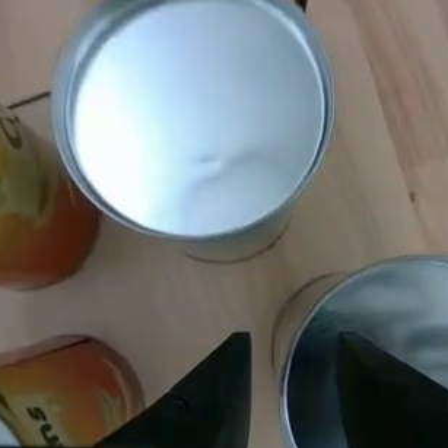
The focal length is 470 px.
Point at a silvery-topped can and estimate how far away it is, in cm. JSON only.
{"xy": [193, 92], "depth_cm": 11.7}
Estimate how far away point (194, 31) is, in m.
0.118
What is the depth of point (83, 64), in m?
0.116
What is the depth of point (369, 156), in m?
0.254
